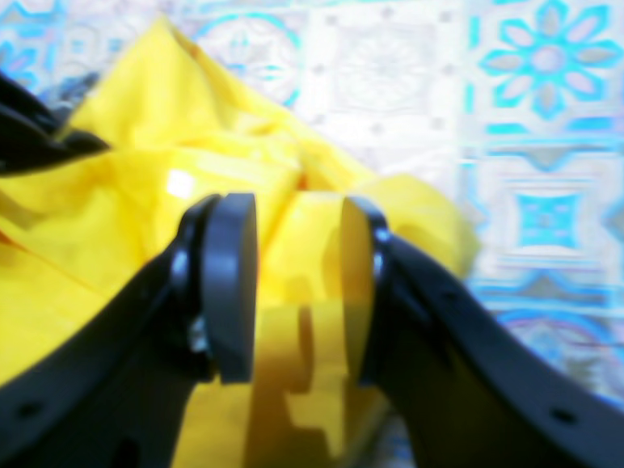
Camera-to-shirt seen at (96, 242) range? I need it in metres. 0.238 metres
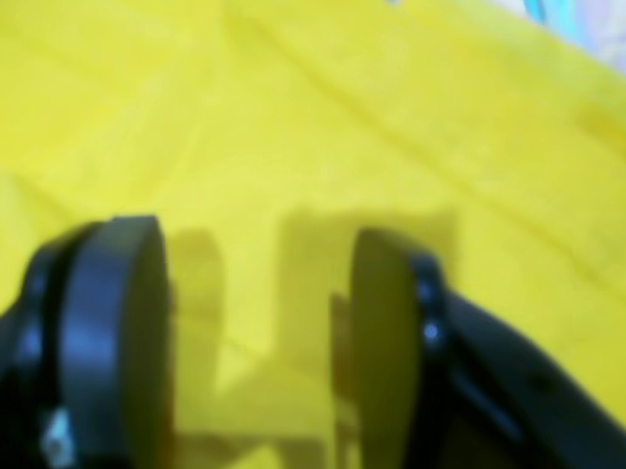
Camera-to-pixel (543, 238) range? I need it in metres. 0.170 metres
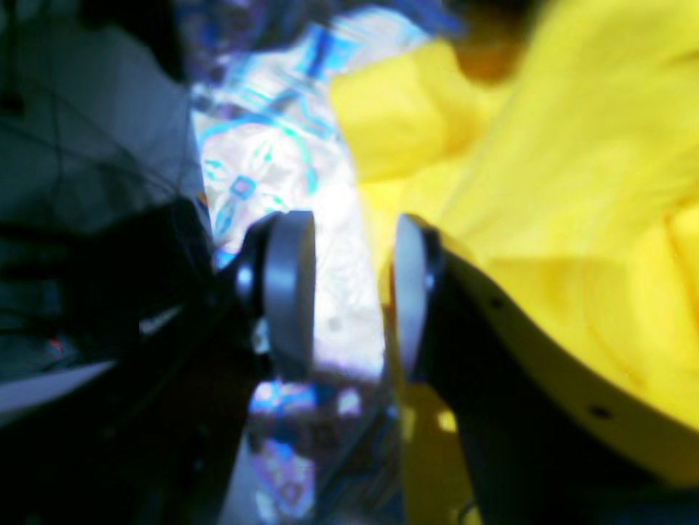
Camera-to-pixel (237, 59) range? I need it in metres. 0.233 metres
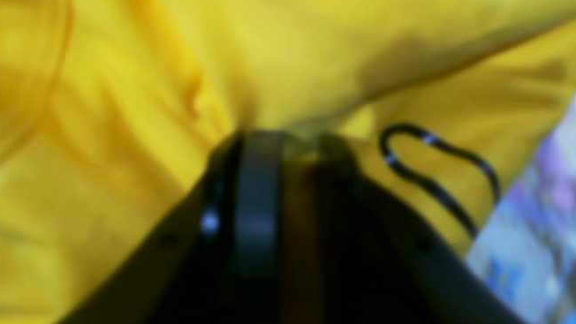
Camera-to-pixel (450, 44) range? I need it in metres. 0.111 metres
